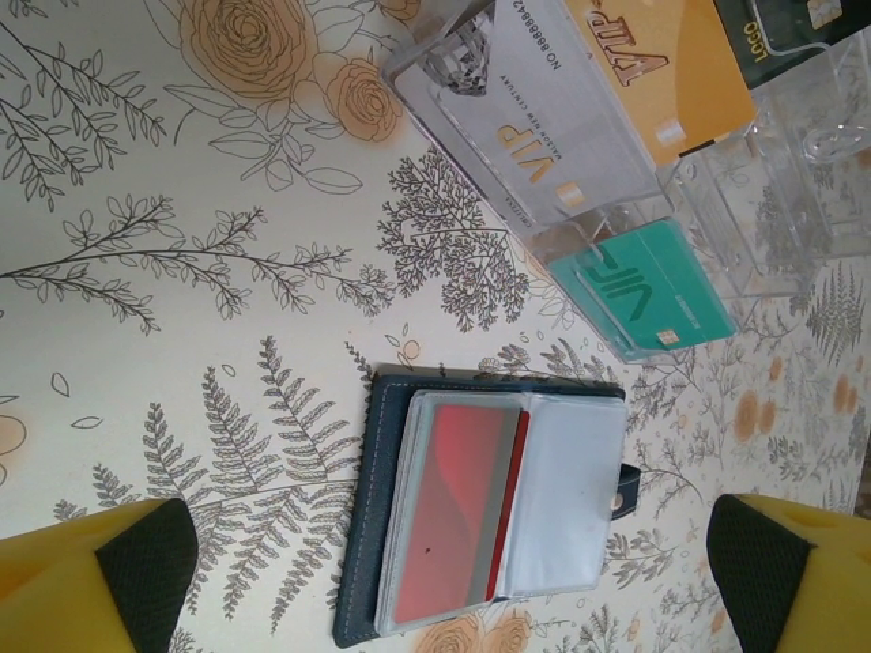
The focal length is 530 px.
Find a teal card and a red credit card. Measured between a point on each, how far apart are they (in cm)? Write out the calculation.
Teal card: at (645, 278), depth ≈ 23.3 cm
Red credit card: at (455, 550), depth ≈ 21.4 cm
Difference across the image ≈ 14.0 cm
Depth difference = 23.3 - 21.4 = 1.9 cm
Total distance = √(difference across the image² + depth difference²) = √(14.0² + 1.9²) = 14.1 cm
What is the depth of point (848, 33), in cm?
18.2
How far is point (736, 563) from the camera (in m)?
0.084
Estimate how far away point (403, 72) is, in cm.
17.8
